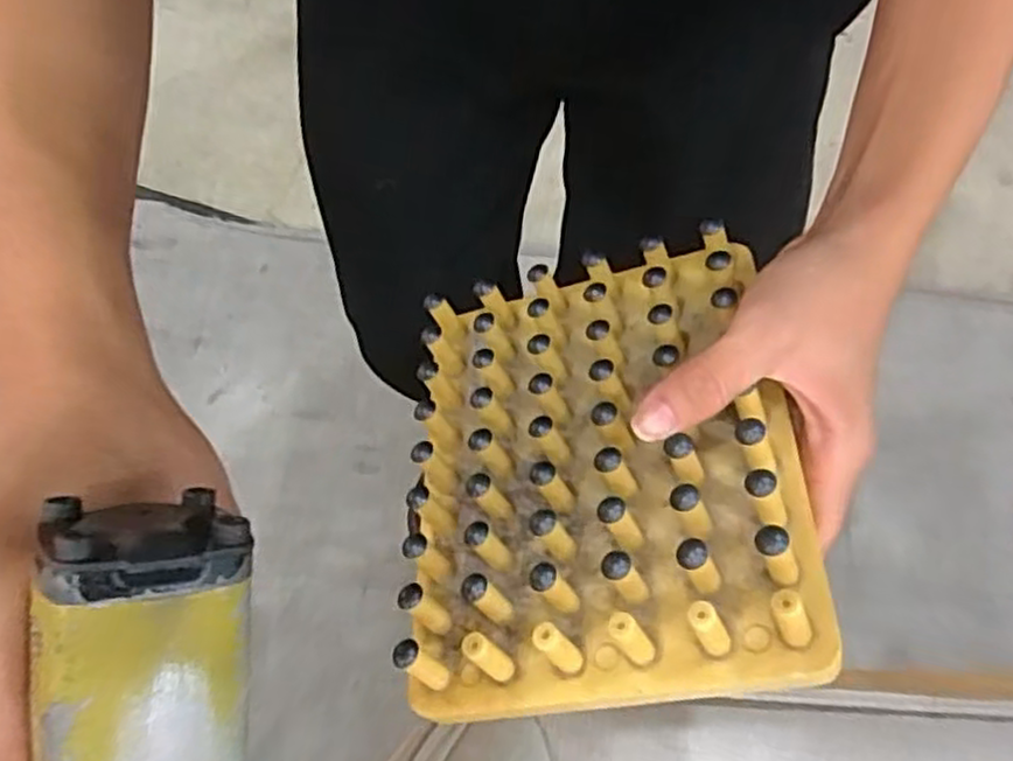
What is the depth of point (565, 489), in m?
0.330
